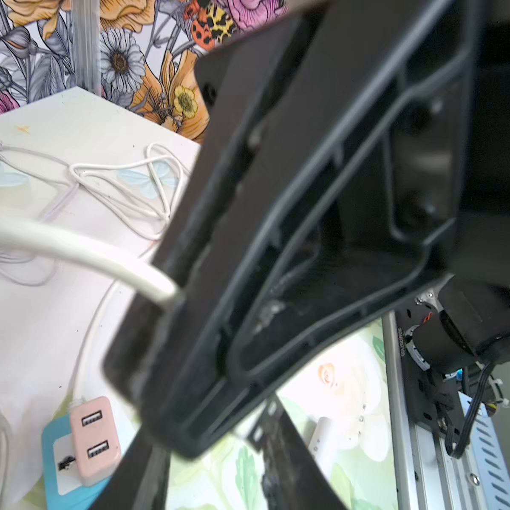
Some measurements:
**Question:** In its own camera frame, must the tool tip rise or drop to point straight at the blue power strip? Reply in plain English.
**Answer:** Pointing the TCP at the blue power strip means moving it in the image down.

**Question:** Does the end effector need a leftward or rightward shift to align with the pink USB charger? Reply in plain English.
**Answer:** In the photo, the pink USB charger is found to the left of the gripper.

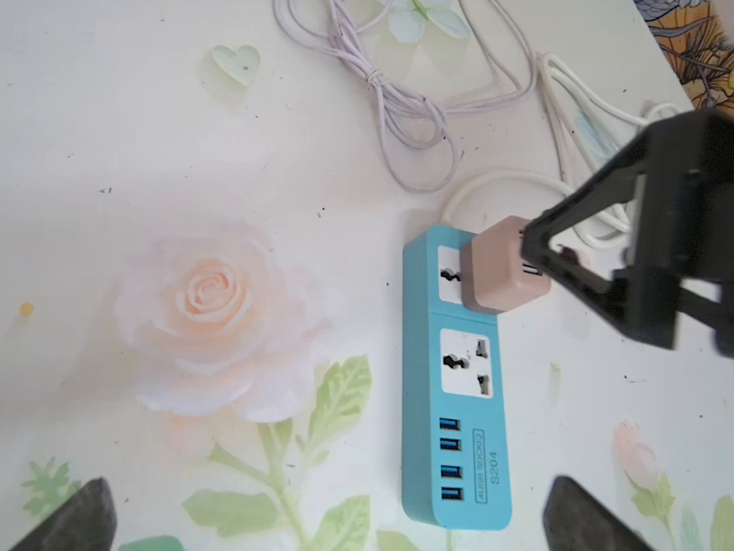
**Question:** Does the end effector need a leftward or rightward shift to align with the blue power strip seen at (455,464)? Reply in plain English.
**Answer:** In the photo, the blue power strip is found to the right of the gripper.

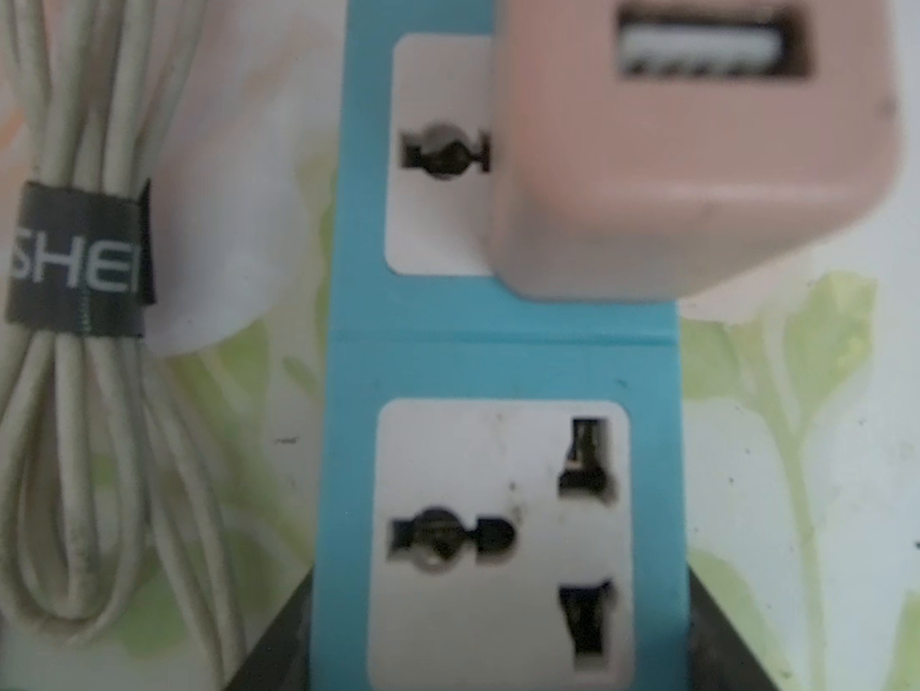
**Question:** Does the end effector need a leftward or rightward shift to align with the blue power strip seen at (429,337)? Reply in plain English.
**Answer:** In the photo, the blue power strip is found to the left of the gripper.

